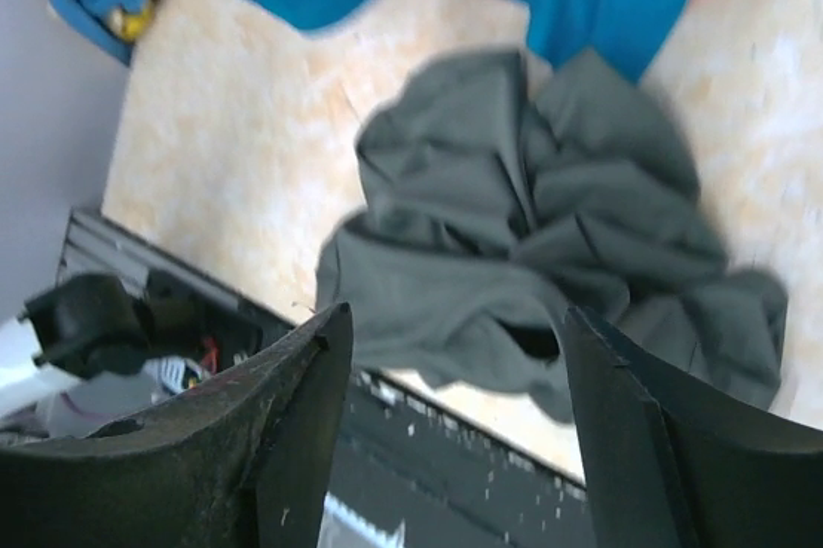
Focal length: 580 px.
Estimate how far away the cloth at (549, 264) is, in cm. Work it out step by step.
Physical span ~ 21.9 cm
Edges: (547, 84), (552, 418)
Span in pixels = sqrt((552 - 547)**2 + (418 - 84)**2) = 334 px
Depth = focal length * physical span / span in pixels = 580 * 21.9 / 334 = 38.0 cm
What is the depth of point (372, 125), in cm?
46.6
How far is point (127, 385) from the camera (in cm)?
64.4
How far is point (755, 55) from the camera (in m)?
0.361
